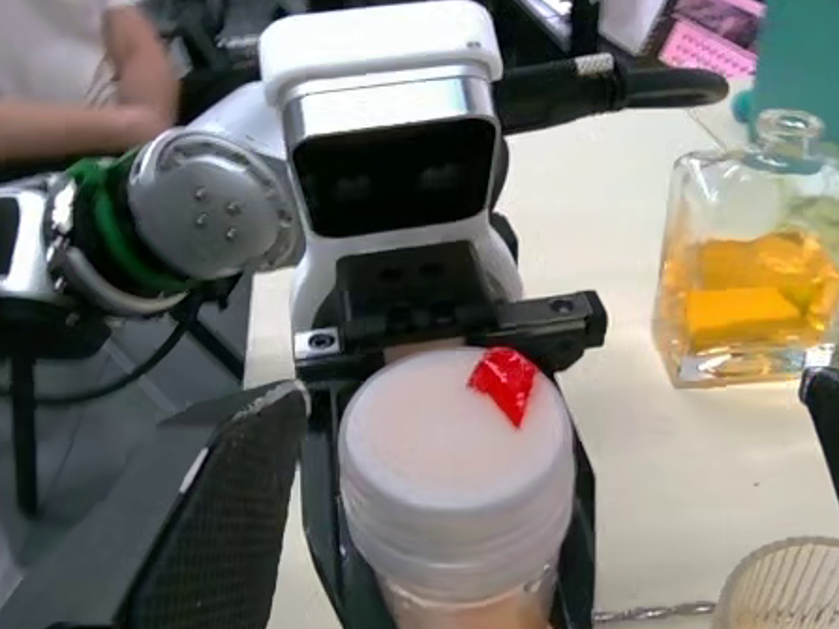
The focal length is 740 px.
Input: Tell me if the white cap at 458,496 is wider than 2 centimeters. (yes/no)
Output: Yes.
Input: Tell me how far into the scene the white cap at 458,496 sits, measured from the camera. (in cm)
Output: Looks like 10.7 centimeters.
